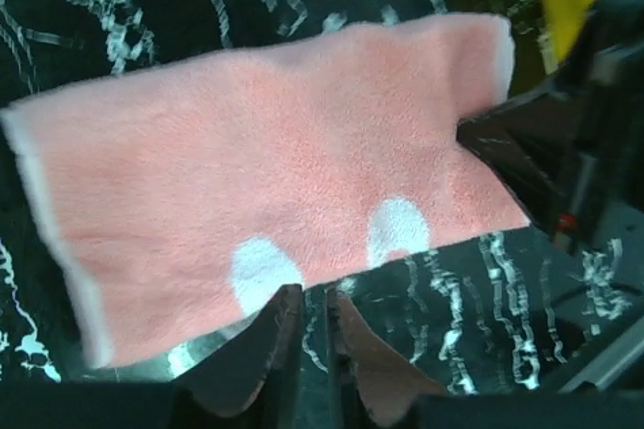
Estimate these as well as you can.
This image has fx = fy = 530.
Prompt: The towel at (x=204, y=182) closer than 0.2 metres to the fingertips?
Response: Yes.

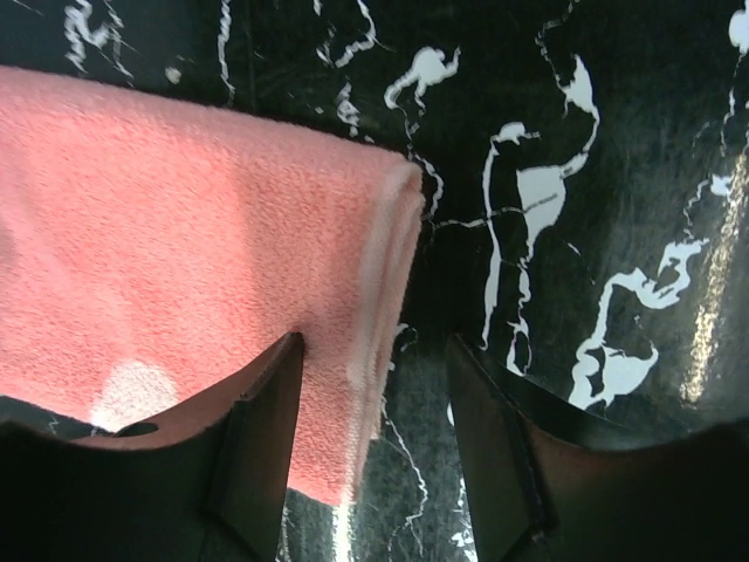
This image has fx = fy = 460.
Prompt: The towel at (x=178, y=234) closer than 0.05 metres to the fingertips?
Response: No.

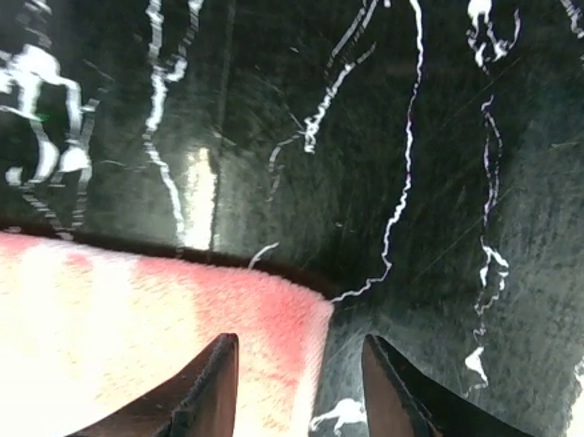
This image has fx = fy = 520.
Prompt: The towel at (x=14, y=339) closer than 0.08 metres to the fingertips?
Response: No.

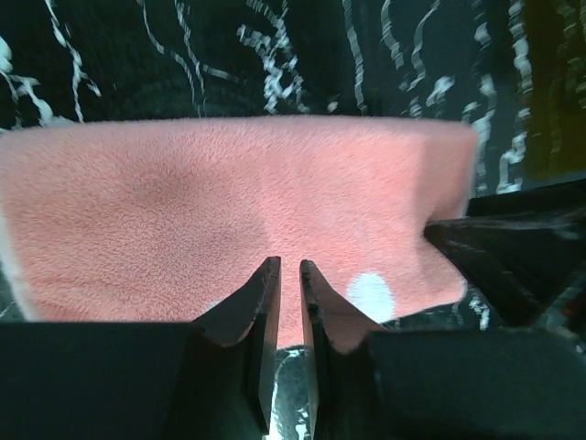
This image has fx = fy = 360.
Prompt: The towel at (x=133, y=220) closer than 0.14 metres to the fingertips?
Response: Yes.

